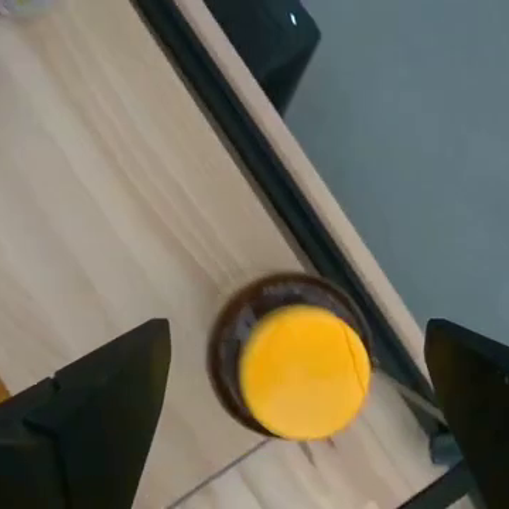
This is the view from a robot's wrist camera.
Input: With depth held fixed, what translation aligns the gripper with the yellow cap (cm)?
Output: 0.6 centimeters to the right and 3.8 centimeters down in the tool frame.
Input: What is the projected distance from the fingertips to the yellow cap along the approach direction (cm)?
Output: Close to 4.6 centimeters.
